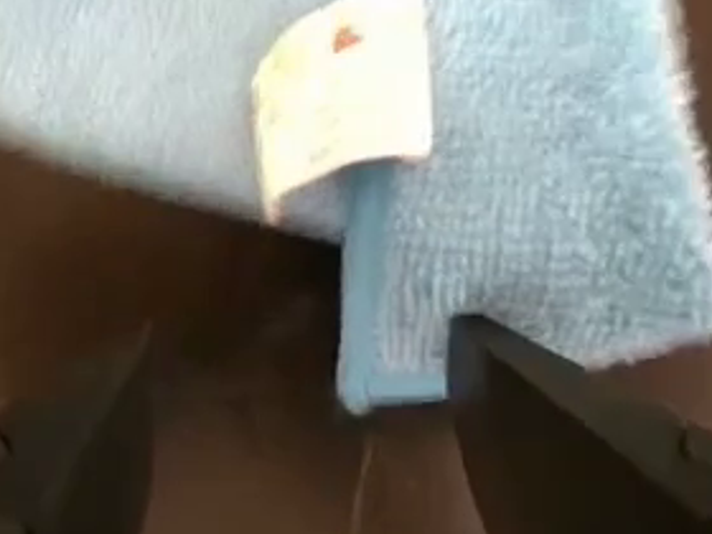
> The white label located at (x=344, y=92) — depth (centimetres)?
10.1
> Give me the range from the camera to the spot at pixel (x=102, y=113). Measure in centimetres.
10.9
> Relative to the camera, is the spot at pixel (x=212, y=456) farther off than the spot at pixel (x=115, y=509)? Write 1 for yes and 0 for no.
1
